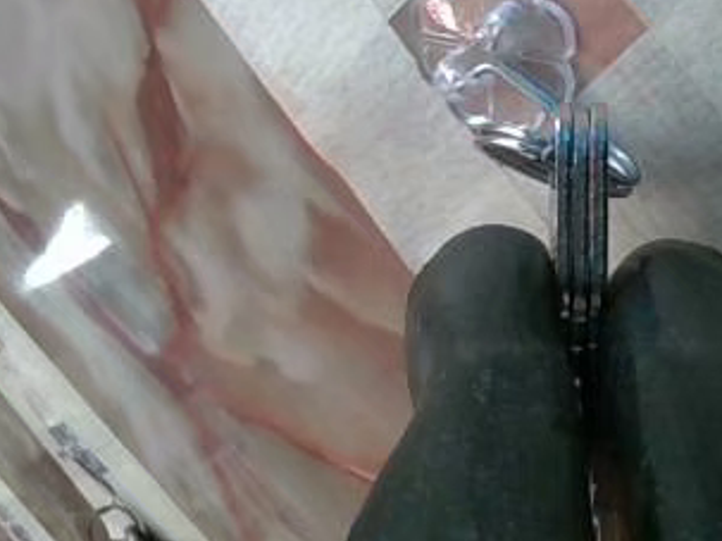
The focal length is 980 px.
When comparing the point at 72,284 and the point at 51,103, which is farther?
the point at 72,284

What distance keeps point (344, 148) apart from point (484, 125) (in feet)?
0.110

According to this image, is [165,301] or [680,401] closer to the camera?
[680,401]

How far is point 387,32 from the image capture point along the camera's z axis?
0.422 ft

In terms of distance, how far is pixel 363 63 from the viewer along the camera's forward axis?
13.5 cm

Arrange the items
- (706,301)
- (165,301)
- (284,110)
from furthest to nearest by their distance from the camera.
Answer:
(165,301)
(284,110)
(706,301)

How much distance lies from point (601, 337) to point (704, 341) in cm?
1.4

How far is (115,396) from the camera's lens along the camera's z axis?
30.3cm

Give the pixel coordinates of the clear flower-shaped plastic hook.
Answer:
[492,58]

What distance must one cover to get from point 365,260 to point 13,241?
0.157 metres

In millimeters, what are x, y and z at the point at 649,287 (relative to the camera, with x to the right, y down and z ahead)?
(29, 2, 94)

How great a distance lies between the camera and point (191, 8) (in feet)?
0.519

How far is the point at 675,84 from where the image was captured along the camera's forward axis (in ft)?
0.331

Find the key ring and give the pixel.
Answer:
(563, 163)

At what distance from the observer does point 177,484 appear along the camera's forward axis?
31.0 centimetres

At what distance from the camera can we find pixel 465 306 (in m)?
0.090

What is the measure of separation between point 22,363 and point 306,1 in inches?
9.85

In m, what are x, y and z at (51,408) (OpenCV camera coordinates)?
(-0.108, 0.049, 0.360)

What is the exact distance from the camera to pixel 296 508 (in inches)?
9.92
